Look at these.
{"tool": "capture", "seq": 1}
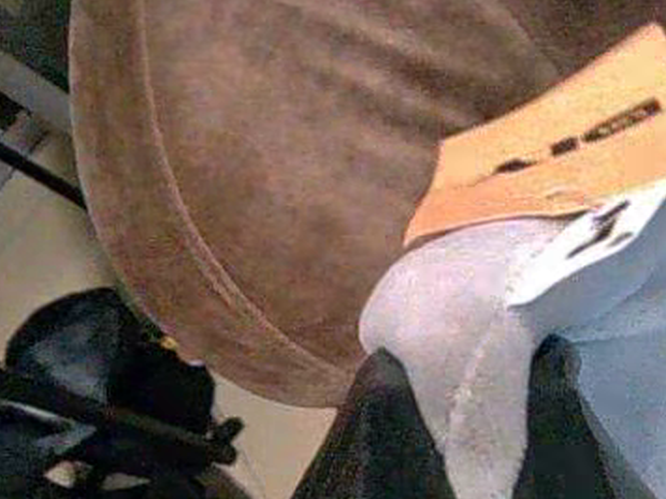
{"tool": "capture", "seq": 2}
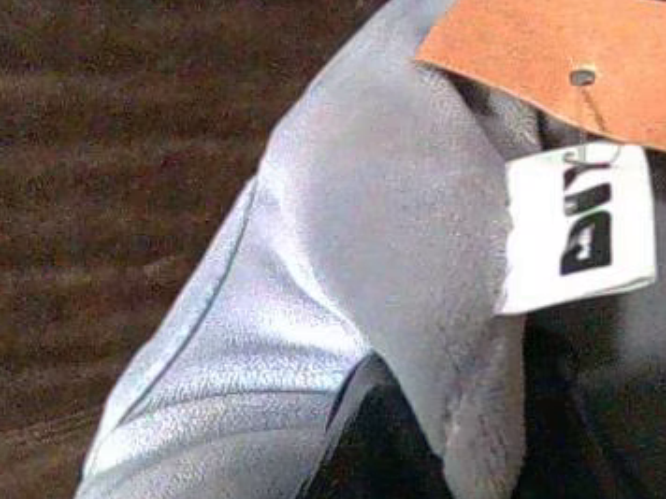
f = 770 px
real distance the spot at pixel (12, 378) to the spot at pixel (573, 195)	386 mm
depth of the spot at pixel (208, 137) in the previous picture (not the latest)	457 mm
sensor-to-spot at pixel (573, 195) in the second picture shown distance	83 mm
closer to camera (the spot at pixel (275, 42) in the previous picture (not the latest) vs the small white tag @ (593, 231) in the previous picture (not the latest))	the small white tag @ (593, 231) in the previous picture (not the latest)
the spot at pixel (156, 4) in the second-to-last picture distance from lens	457 mm
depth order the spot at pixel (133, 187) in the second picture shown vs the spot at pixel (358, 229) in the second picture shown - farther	the spot at pixel (133, 187) in the second picture shown
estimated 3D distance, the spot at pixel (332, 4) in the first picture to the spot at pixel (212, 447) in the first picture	744 mm
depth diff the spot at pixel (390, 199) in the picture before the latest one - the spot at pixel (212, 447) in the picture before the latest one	-566 mm
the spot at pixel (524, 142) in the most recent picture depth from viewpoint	99 mm
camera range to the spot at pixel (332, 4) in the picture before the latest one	474 mm
